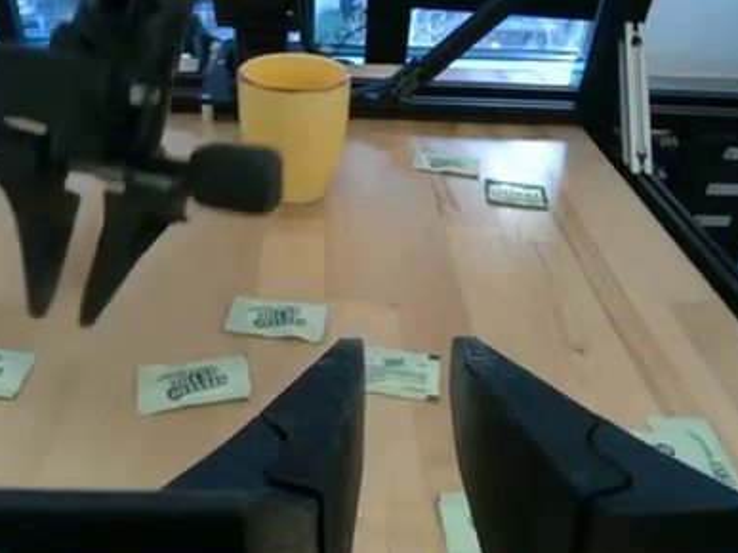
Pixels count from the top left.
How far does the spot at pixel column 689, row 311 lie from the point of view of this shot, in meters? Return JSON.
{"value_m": 0.444}
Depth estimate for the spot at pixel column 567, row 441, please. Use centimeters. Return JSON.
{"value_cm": 7.0}
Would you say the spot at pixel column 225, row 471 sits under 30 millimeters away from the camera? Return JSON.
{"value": false}
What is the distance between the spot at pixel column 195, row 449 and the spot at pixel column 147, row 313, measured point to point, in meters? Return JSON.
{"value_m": 0.115}
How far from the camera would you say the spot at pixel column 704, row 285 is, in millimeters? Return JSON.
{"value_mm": 472}
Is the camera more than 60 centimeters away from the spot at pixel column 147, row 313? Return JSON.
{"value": false}
